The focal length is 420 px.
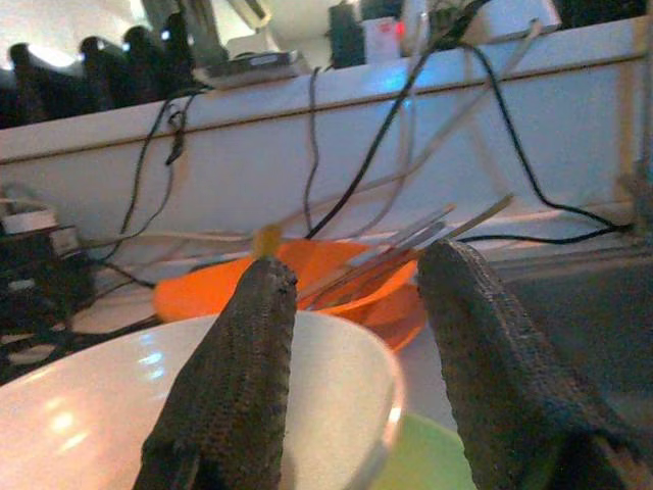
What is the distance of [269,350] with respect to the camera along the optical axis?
7.1 centimetres

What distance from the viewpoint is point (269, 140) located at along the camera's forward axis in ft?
1.639

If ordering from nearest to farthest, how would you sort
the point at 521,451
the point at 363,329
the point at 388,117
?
the point at 521,451
the point at 363,329
the point at 388,117

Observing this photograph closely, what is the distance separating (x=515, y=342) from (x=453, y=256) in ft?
0.097

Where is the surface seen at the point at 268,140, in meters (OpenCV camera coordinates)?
(-0.068, -0.132, 0.499)

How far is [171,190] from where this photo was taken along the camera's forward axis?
0.530 m

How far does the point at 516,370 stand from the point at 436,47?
0.469 meters

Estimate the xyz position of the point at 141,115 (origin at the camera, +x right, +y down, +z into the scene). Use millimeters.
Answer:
(-222, -161, 495)

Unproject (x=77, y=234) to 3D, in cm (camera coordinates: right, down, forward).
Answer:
(-33.8, -2.1, 56.1)

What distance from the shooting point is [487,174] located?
486mm

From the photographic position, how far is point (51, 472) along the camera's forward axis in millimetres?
173

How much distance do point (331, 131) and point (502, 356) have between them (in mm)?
452

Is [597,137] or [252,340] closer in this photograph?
[252,340]

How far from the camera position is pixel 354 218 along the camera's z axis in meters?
0.516

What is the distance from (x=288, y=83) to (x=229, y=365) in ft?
1.498

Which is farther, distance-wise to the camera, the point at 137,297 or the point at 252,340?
the point at 137,297

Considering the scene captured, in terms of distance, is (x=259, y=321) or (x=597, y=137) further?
(x=597, y=137)

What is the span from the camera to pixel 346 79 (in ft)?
1.512

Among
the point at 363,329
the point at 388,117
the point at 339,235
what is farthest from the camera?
the point at 339,235

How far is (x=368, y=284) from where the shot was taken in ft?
1.066

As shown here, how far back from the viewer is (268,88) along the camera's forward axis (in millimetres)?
474

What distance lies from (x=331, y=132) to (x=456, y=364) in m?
0.441

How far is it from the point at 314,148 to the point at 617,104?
347 mm
